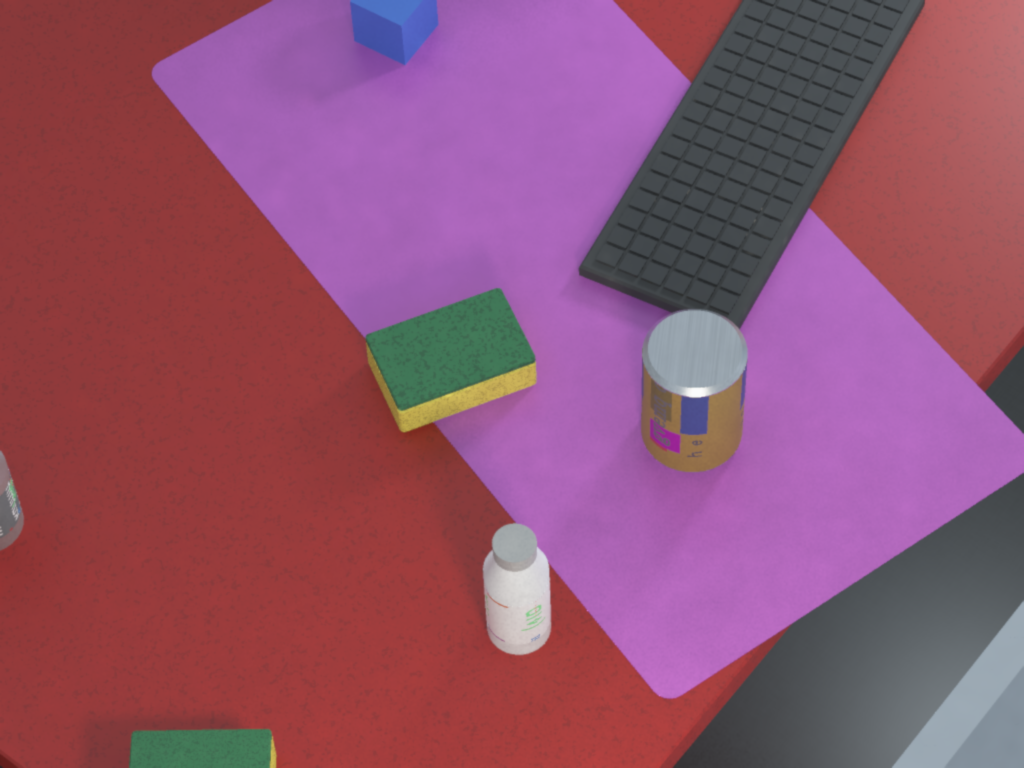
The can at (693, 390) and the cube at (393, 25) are 0.45 m apart.
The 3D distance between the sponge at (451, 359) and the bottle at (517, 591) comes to 0.23 m.
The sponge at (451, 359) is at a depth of 2.20 m.
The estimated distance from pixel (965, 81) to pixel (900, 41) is 0.06 m.
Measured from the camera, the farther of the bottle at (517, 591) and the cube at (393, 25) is the cube.
